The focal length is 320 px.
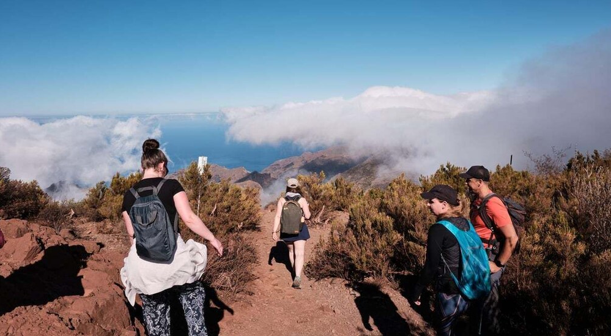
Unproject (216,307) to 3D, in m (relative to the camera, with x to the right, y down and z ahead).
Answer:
(-1.26, 1.98, 4.56)

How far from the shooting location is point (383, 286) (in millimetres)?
5303

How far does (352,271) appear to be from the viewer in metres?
5.78

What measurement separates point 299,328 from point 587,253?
14.6ft

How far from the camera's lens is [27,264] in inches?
134

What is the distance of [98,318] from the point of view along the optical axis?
2.80 m

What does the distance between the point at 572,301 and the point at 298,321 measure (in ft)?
10.5

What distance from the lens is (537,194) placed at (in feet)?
25.4

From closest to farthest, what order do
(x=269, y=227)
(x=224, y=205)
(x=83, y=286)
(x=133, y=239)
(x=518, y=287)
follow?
(x=133, y=239)
(x=83, y=286)
(x=518, y=287)
(x=224, y=205)
(x=269, y=227)

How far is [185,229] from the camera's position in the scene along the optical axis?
18.7ft

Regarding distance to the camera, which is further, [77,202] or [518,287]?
[77,202]

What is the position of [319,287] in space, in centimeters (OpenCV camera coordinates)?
(25, 208, 559)

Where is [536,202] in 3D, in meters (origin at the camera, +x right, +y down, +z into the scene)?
(5.40, 0.81, 7.52)

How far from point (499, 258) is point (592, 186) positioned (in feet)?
16.5

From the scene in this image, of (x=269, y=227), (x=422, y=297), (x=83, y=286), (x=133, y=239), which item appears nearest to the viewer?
(x=133, y=239)

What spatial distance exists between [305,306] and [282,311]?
1.25 feet

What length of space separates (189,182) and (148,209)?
6.27 meters

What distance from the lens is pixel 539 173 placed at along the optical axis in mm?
14097

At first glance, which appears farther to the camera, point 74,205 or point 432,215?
point 74,205

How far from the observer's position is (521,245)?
173 inches

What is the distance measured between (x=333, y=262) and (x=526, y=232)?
3230mm

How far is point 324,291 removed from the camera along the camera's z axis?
213 inches

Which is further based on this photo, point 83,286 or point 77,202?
point 77,202
